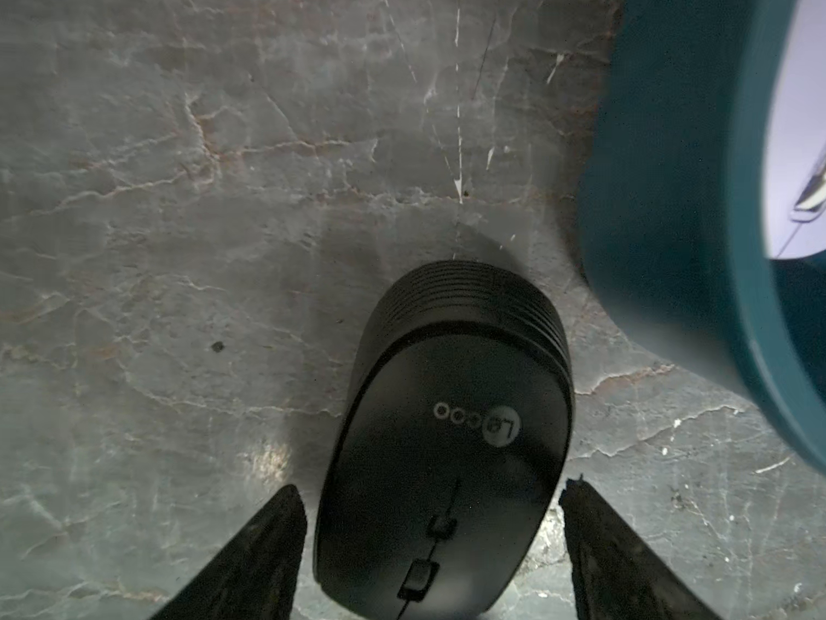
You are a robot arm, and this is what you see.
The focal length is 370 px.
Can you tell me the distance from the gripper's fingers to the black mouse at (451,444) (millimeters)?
About 24 mm straight-line.
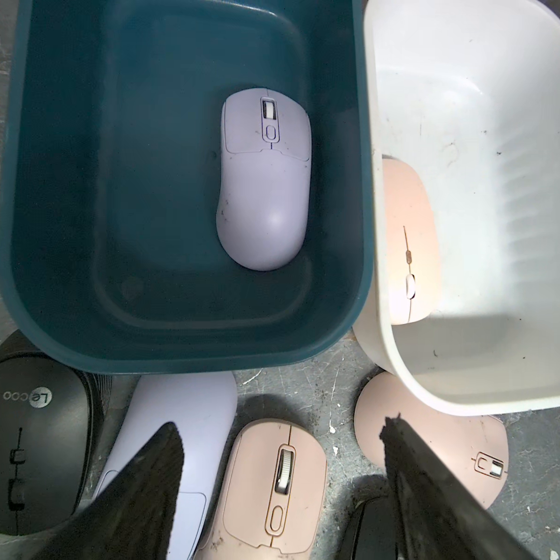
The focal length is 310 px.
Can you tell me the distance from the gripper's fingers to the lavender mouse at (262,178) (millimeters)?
About 131 mm straight-line.
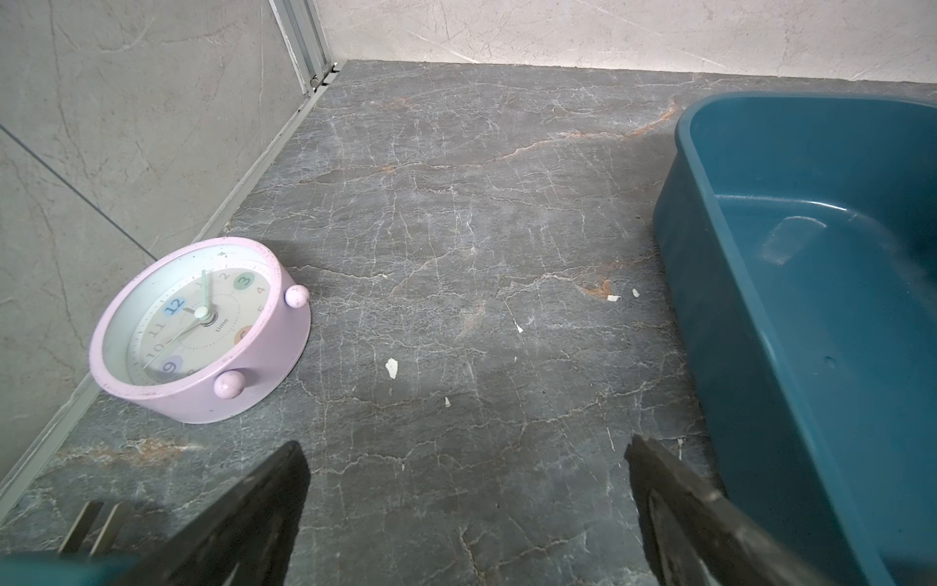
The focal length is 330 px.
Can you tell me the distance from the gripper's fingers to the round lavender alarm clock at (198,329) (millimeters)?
About 153 mm straight-line.
